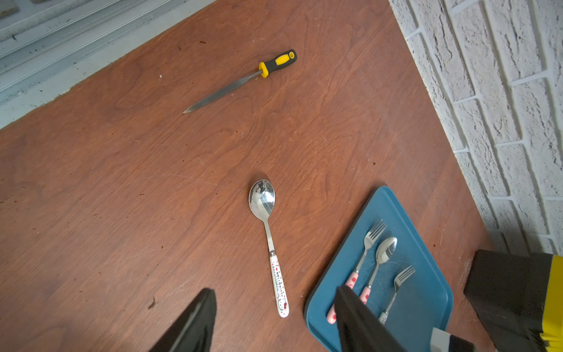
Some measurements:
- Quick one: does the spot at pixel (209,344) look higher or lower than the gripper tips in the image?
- The spot at pixel (209,344) is lower in the image.
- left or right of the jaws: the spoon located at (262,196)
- For the spoon located at (262,196), it's left.
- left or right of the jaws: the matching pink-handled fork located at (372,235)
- For the matching pink-handled fork located at (372,235), it's right.
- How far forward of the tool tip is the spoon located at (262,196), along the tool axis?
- 155 millimetres along the approach axis.
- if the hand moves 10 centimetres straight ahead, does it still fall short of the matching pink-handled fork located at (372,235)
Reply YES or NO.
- YES.
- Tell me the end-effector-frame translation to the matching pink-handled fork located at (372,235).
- The fingertips will meet the matching pink-handled fork located at (372,235) after a gripper-frame move of 174 millimetres right, 160 millimetres down and 217 millimetres forward.
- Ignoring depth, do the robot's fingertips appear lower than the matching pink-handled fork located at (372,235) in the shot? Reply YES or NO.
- YES.
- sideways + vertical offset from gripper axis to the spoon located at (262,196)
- To center the spoon located at (262,196) on the tool axis, the gripper moves 19 millimetres left and 44 millimetres down.
